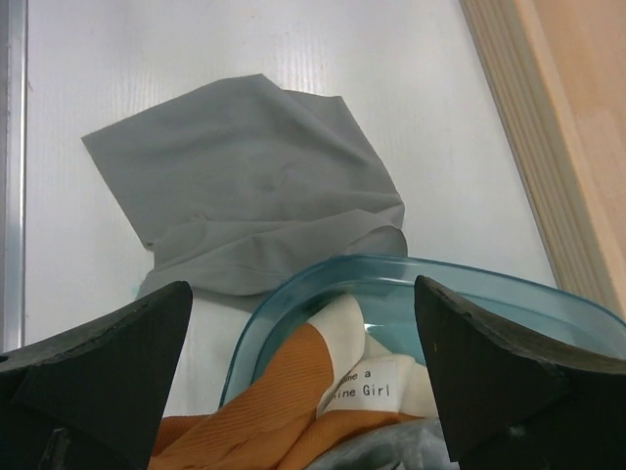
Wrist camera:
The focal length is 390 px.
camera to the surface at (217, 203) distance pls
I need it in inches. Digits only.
11
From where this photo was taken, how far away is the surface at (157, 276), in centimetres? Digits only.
27
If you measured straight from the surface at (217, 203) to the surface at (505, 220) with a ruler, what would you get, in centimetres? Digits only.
23
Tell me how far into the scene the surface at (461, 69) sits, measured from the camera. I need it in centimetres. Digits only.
32
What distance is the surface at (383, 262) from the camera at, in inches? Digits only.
8
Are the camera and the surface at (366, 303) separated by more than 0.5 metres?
no
